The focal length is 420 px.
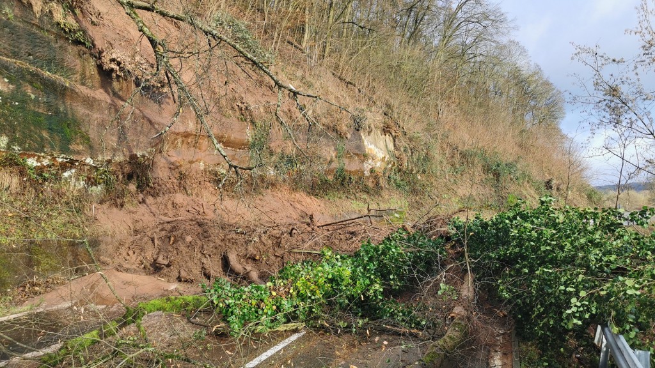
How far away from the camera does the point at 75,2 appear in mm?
10273

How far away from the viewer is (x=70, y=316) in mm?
6133

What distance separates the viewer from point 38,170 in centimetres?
859

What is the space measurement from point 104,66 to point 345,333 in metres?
8.46

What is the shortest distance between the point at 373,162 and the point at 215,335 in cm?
1328

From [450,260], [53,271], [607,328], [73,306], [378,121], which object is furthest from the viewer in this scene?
[378,121]

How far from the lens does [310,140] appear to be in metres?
16.0

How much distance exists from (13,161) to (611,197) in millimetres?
16004

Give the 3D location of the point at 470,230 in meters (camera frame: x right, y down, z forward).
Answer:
(3.14, 1.02, 9.34)

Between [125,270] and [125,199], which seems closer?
[125,270]

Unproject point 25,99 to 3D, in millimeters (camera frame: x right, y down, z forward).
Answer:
(-6020, -1688, 8461)

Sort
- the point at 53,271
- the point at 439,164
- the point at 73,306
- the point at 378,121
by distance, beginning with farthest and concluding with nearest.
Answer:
the point at 439,164, the point at 378,121, the point at 53,271, the point at 73,306

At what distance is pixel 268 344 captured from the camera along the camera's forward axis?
6430 millimetres

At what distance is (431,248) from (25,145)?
8.46 m

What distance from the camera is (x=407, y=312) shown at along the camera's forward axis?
7199mm

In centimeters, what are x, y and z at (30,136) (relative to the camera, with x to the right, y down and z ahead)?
(-592, -95, 846)

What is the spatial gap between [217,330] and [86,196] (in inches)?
200

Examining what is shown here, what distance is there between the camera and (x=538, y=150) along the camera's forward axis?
33688 millimetres

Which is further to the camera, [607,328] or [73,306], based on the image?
[73,306]

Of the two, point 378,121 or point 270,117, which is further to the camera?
point 378,121

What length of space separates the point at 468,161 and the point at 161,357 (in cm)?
2342

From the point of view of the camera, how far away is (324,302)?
7465 mm

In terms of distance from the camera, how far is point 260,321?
19.5ft
